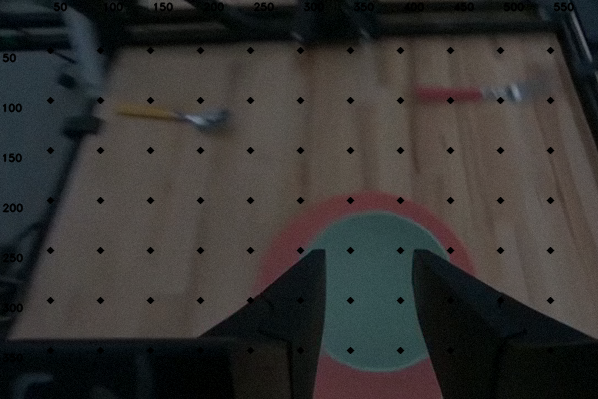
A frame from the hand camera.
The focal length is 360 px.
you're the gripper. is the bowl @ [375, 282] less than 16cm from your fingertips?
No.

